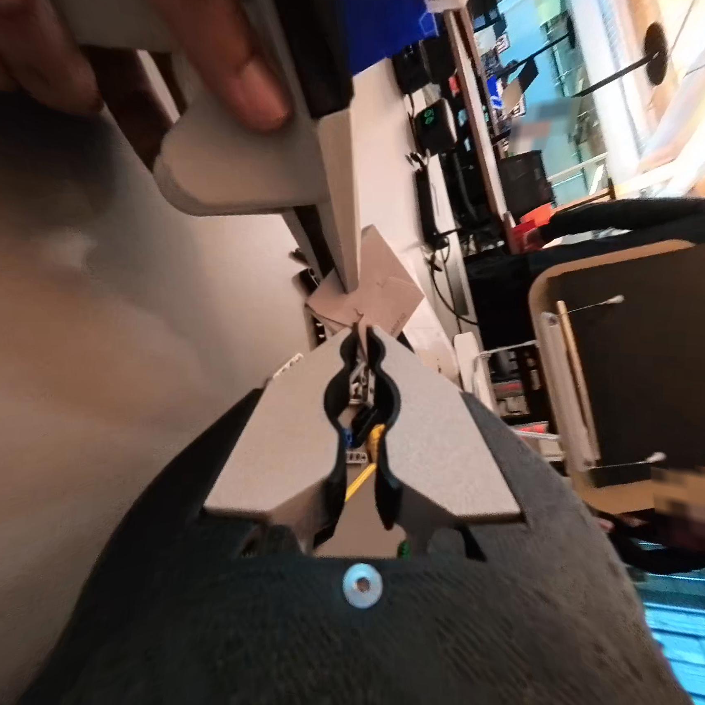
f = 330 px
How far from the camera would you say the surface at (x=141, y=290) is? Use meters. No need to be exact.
Roughly 0.14 m from the viewpoint.

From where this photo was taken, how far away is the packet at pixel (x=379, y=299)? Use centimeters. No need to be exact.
The depth is 15 cm.

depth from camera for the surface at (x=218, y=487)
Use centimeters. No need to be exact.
I'd estimate 7 cm.

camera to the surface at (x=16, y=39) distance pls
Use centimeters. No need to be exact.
8 cm or so.

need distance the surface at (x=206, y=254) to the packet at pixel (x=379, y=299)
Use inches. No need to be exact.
Approximately 4 in.

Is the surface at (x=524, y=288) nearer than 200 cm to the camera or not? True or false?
true

